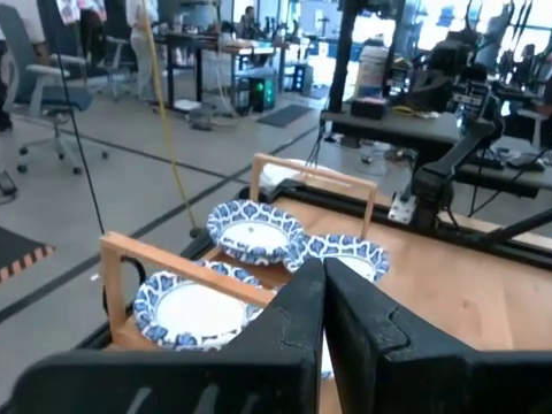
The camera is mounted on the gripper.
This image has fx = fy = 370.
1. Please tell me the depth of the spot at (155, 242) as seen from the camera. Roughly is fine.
It's about 2.18 m away.
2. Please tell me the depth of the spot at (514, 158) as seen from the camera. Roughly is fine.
It's about 1.17 m away.
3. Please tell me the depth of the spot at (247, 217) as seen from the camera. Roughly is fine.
It's about 0.76 m away.
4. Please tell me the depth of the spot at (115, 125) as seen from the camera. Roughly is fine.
It's about 4.00 m away.
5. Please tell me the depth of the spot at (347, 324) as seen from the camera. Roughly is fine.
It's about 0.08 m away.
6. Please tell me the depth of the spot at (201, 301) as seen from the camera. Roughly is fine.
It's about 0.57 m away.
